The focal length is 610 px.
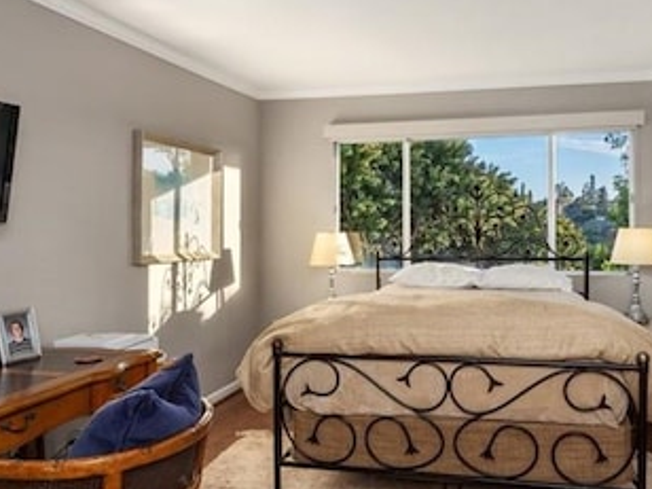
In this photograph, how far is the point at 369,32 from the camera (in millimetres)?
3845

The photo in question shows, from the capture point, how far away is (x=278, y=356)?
3.04 metres

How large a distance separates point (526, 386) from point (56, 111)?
2.80 m

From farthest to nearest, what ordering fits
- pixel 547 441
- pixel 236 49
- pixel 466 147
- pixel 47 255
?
pixel 466 147 → pixel 236 49 → pixel 47 255 → pixel 547 441

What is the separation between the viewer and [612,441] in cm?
265

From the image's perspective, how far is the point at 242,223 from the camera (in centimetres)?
545

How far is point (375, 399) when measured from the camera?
294cm

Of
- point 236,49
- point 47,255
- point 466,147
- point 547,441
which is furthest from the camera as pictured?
point 466,147

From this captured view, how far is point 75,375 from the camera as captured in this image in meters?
2.53

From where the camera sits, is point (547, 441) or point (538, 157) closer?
point (547, 441)

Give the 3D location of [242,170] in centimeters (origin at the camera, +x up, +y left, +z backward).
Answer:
(65, 70, -541)

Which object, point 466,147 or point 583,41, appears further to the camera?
point 466,147

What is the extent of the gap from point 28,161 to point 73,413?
1.39m

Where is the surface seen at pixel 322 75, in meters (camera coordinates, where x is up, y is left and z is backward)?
(1.40, 0.00, -5.02)

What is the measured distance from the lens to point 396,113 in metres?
5.33

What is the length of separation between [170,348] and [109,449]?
105 inches

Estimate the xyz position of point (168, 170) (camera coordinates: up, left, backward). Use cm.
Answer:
(51, 105, -432)

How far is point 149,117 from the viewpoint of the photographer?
4.17 metres

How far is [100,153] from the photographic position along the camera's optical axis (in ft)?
12.2

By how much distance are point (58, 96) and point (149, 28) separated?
31.2 inches

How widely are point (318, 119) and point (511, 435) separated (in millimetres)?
3577

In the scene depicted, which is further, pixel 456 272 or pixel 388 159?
pixel 388 159

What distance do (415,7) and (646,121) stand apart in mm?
2479
